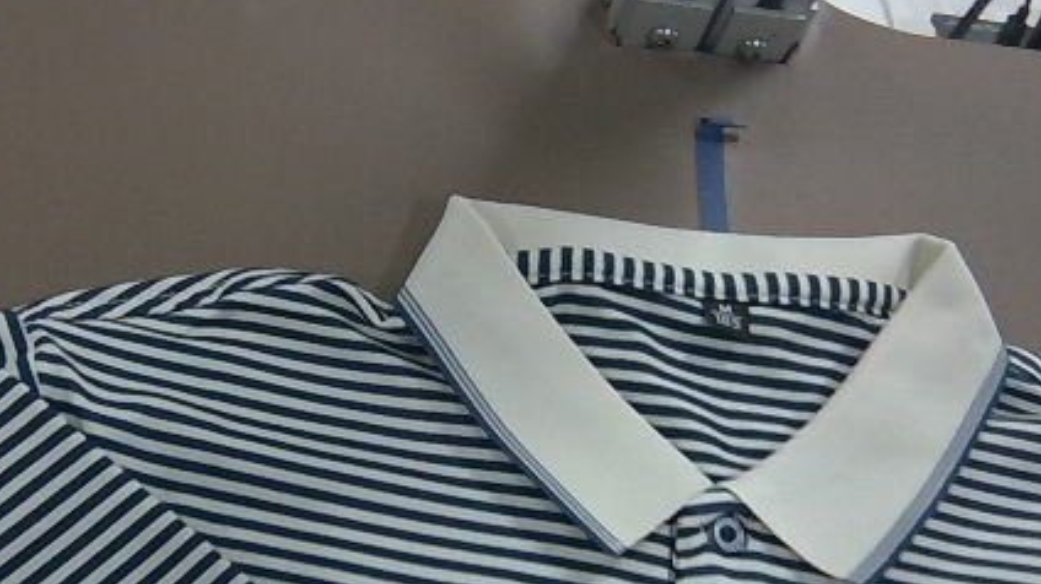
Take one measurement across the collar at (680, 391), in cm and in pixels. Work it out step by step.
True size: about 16.5 cm
Opposite edges: (444, 372), (980, 416)
Size in the image = sqrt((980 - 444)^2 + (416 - 372)^2) = 538 px
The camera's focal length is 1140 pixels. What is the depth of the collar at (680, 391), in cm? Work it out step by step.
Distance = focal length * true size / size in the image = 1140 * 16.5 / 538 = 35.0 cm
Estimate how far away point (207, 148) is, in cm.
36.2
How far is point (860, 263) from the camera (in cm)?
36.9
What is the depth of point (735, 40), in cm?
39.6
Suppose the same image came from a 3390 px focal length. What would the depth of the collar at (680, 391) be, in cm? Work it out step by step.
Distance = focal length * true size / size in the image = 3390 * 16.5 / 538 = 104.0 cm
